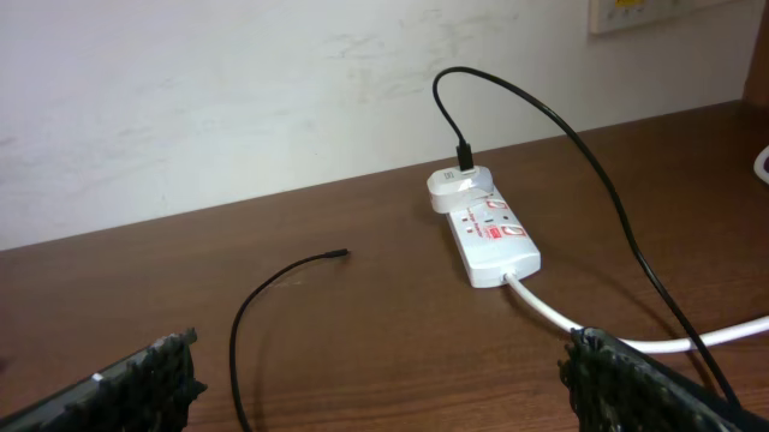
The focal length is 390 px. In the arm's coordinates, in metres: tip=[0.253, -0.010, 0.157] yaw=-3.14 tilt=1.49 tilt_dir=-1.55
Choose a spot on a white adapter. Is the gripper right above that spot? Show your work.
White adapter: pixel (498, 250)
Spot straight below the gripper: below the image
Gap right in the image ≈ 0.074 m
Gap up in the image ≈ 0.222 m
Image right, in the arm's axes = (cos(yaw), sin(yaw)) = (cos(-3.14), sin(-3.14)) = (-1.000, -0.002)
Image up, in the arm's axes = (-sin(yaw), cos(yaw)) = (0.002, -1.000)
Move = gap right × image right + gap up × image up = 0.074 × (-1.000, -0.002) + 0.222 × (0.002, -1.000) = (-0.074, -0.222) m
New position = tip + move = (0.253, -0.010) + (-0.074, -0.222) = (0.179, -0.232) m
Length of the move = √((-0.074)² + (-0.222)²) = 0.234 m
Lined up (within 0.02 m)? 0.234 ≥ 0.02, so no
